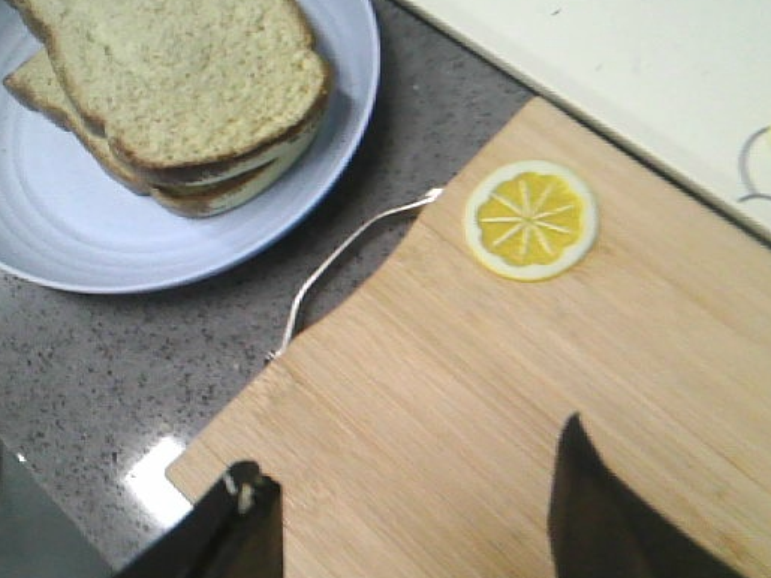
From the lemon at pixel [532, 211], the jaws are off to the left as seen in the photo.
For the wooden cutting board at pixel [719, 373] to be centred across the width of the image, it must move to the left.
Relative to the bread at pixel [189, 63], the gripper is on the right.
The bread is the target; the vertical direction the lemon needs to travel in the image is up.
